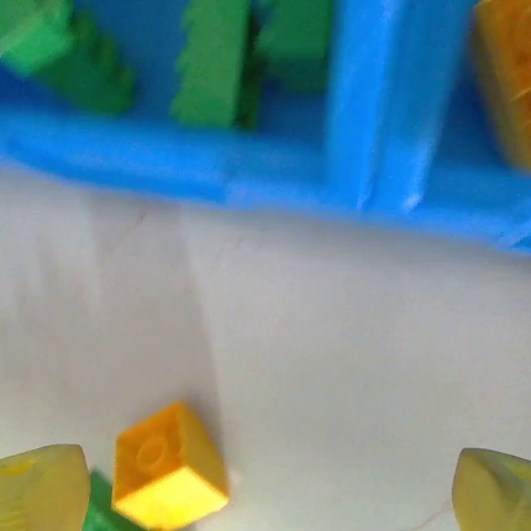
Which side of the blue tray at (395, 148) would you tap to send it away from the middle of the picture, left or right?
left

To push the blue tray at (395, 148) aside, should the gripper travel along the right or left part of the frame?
right

